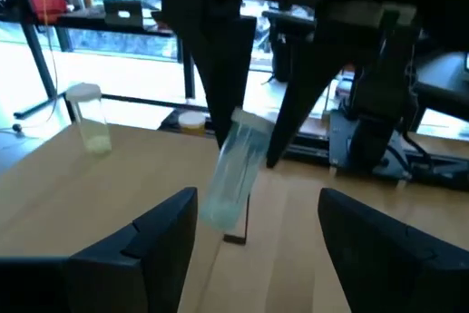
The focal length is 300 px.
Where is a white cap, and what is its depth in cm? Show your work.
Position in the image: (83, 92)
Endpoints: (66, 92), (101, 92)
Apparent size = 101 - 66 = 35 px
True size ≈ 2.9 cm
Distance from the camera = focal length * true size / apparent size = 300 * 2.9 / 35 = 24.9 cm
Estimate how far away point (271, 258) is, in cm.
35.8
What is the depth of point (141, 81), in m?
2.575
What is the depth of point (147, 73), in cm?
275.3
